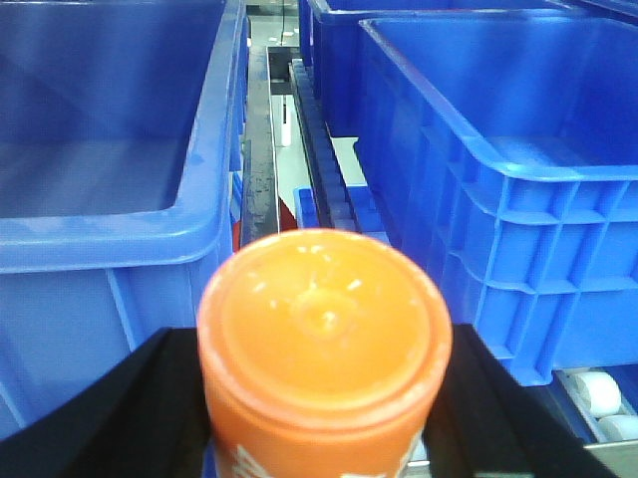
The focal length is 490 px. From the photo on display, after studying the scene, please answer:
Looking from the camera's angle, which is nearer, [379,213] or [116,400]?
[116,400]

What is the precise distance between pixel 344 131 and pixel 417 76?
0.282 metres

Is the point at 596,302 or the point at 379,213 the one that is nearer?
the point at 596,302

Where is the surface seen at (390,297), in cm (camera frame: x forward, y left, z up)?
(9.2, -1.6, -1.5)

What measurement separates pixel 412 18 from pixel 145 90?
0.323 metres

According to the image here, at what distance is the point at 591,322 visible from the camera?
0.305 meters

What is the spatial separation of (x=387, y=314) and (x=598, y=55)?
650 mm

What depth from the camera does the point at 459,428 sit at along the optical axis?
7.5cm

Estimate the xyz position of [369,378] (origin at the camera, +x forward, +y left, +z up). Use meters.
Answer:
(0.079, -0.010, -0.026)

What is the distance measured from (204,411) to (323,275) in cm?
3.5

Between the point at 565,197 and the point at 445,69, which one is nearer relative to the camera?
the point at 565,197

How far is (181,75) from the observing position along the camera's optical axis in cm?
56.7

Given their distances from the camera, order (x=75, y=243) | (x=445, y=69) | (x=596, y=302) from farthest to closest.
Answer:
(x=445, y=69), (x=596, y=302), (x=75, y=243)

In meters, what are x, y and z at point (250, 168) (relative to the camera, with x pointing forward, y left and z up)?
(0.533, 0.060, 0.051)

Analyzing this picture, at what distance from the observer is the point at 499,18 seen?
1.957 feet

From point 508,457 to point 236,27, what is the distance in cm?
40.2

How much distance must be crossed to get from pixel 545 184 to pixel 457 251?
75 millimetres

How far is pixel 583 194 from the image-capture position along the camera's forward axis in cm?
24.9

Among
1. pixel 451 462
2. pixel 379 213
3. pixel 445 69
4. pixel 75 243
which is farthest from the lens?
pixel 445 69

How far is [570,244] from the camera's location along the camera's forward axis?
0.268m

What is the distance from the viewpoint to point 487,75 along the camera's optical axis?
0.628 meters

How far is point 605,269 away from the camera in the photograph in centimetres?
28.1

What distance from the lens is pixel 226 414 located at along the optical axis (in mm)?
81
